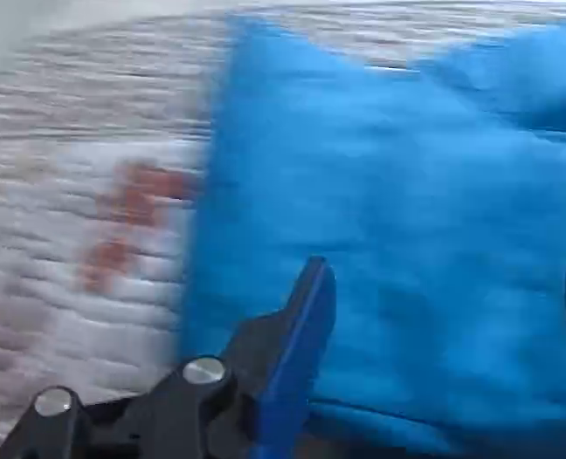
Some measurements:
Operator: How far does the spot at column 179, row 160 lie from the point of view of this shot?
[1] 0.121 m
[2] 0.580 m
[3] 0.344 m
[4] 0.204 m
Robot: [3] 0.344 m
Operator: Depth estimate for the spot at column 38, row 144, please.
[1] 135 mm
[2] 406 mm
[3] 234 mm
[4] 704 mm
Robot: [2] 406 mm
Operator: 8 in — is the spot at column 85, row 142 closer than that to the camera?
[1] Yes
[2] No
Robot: [2] No
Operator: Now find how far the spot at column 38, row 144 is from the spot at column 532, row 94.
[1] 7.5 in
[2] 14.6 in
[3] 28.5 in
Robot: [2] 14.6 in
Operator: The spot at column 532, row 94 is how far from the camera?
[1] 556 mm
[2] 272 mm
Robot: [2] 272 mm
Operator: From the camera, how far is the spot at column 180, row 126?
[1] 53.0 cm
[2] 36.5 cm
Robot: [2] 36.5 cm
